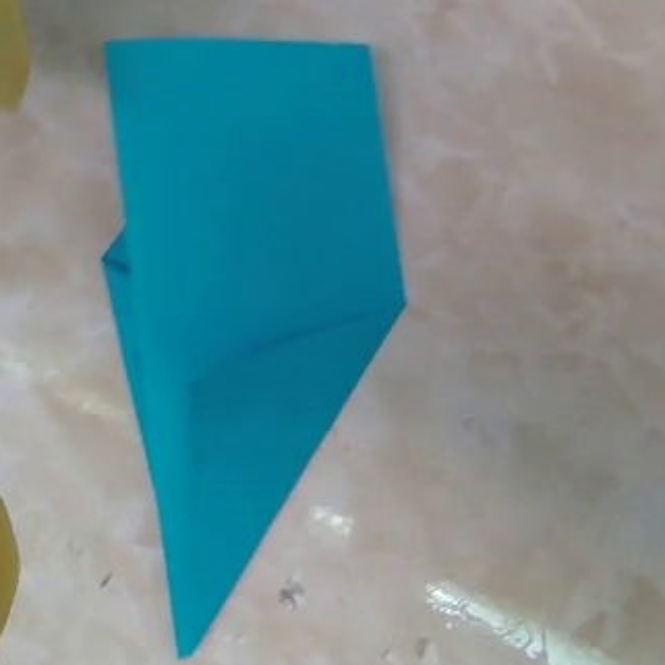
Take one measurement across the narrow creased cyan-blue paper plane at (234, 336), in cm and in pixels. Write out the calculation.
True size ≈ 9.4 cm
Opposite edges: (122, 351), (397, 315)
Size in the image = √((397 - 122)² + (351 - 315)²) = 277 px
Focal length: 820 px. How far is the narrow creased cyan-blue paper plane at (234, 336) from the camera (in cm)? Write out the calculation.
Distance = focal length × true size / size in the image = 820 × 9.4 / 277 = 27.8 cm
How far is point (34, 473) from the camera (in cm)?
25.5
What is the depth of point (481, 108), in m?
0.325
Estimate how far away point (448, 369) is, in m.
0.290
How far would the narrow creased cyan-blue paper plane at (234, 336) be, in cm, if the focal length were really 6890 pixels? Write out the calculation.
Distance = focal length × true size / size in the image = 6890 × 9.4 / 277 = 233.8 cm
